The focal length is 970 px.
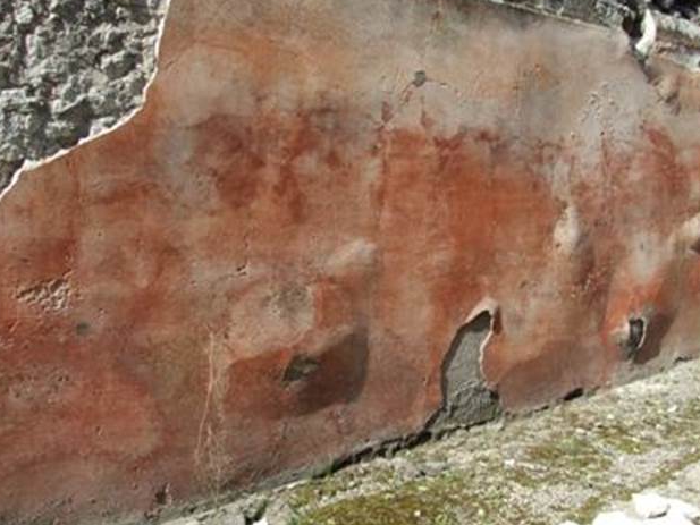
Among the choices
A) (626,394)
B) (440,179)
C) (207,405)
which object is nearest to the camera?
(207,405)

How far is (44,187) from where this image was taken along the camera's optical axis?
1862mm

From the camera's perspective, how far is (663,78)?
10.7 feet

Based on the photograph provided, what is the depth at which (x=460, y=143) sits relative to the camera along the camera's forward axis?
8.42 feet

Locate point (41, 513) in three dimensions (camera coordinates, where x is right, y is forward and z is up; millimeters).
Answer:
(-586, 1923, -478)

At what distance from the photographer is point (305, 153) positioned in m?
2.23

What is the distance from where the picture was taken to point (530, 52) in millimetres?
2757

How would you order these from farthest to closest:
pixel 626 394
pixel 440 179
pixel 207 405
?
pixel 626 394 → pixel 440 179 → pixel 207 405

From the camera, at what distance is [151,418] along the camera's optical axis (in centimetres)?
206

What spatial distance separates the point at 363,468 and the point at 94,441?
2.40 ft

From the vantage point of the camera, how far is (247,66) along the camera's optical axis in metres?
2.11

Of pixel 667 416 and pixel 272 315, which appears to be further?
pixel 667 416

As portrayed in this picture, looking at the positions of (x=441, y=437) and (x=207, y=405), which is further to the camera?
(x=441, y=437)

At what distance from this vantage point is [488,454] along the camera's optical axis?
102 inches

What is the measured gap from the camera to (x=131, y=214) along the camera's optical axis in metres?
1.96

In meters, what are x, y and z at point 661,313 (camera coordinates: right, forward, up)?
(1.10, 3.37, -0.18)

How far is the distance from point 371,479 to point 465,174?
32.7 inches

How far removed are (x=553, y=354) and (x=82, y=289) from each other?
1541 millimetres

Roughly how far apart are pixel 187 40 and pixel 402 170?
0.66m

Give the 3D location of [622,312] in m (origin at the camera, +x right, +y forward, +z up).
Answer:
(0.90, 3.18, -0.17)

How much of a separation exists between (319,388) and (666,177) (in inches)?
64.1

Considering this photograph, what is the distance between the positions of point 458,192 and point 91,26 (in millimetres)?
1058

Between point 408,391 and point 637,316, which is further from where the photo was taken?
point 637,316
